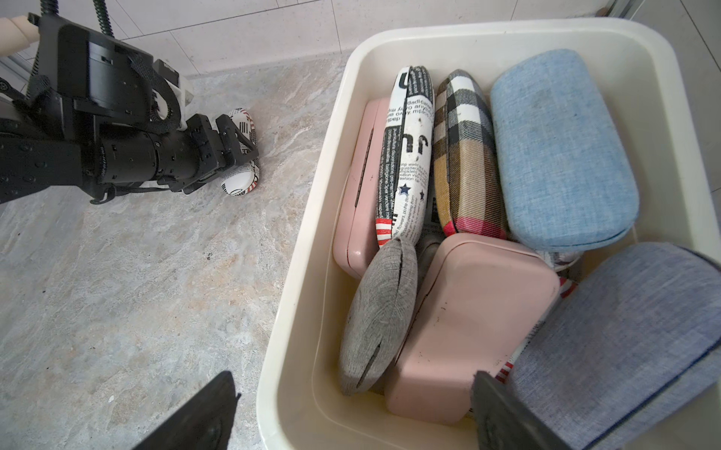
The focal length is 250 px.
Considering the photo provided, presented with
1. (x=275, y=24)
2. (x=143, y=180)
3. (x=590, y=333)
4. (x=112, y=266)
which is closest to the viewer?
(x=590, y=333)

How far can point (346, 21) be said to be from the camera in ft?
1.515

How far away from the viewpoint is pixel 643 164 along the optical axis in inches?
6.86

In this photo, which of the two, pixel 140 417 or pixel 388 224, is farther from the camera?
pixel 140 417

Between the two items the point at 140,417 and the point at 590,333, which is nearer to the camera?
the point at 590,333

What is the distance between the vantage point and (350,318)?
190 mm

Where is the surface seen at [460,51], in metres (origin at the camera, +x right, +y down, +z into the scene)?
(0.095, -0.149, 0.215)

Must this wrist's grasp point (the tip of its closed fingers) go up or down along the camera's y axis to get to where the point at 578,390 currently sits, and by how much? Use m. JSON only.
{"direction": "down", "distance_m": 0.032}

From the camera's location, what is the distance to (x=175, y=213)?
0.444 metres

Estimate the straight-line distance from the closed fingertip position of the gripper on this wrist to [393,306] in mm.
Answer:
55

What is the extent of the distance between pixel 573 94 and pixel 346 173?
0.166 m

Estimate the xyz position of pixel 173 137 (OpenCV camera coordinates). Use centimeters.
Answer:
(-22.0, -11.9, 31.7)

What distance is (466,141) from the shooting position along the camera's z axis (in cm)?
18.9

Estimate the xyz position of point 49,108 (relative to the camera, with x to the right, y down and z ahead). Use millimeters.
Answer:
(-260, -107, 220)

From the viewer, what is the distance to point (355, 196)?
0.215 m

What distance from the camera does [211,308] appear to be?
37.1cm

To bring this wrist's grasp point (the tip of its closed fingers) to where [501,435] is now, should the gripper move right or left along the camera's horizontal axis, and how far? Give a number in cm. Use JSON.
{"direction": "right", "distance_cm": 4.5}

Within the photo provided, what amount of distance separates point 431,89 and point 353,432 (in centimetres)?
26.0

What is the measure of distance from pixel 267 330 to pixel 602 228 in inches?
13.62

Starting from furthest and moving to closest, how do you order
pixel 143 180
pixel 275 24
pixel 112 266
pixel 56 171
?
pixel 275 24, pixel 112 266, pixel 143 180, pixel 56 171

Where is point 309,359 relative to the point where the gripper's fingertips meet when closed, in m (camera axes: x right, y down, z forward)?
(-0.030, 0.034, 0.094)

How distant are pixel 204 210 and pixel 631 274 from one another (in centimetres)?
50.4

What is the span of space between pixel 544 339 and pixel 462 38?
22.9cm

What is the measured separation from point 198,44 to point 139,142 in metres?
0.348

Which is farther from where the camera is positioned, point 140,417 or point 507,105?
point 140,417

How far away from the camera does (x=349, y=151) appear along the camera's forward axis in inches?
8.75

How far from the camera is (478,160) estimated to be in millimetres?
184
